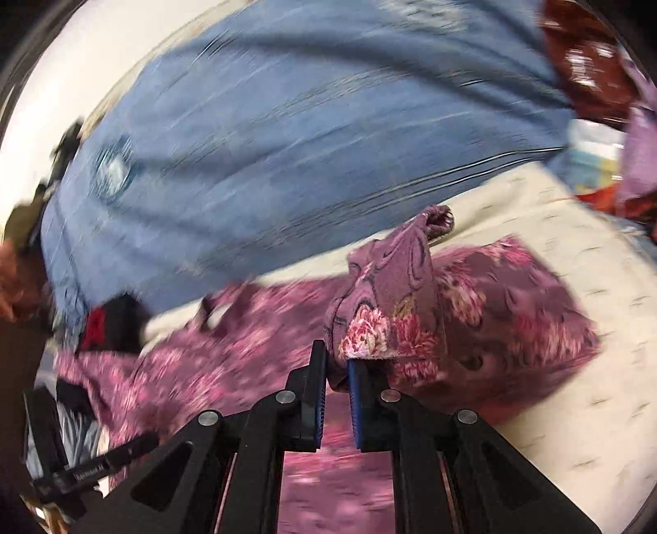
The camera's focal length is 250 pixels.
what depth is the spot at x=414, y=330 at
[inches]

Roughly 4.0 inches.

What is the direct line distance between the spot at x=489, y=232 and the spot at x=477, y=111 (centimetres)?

Roughly 16.4 centimetres.

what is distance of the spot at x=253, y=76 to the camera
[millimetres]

Roughly 229 millimetres.

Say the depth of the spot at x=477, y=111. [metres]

Roughly 0.232 metres.

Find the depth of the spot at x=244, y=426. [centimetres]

Roughly 6.5 centimetres.

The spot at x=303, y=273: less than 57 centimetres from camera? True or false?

True.

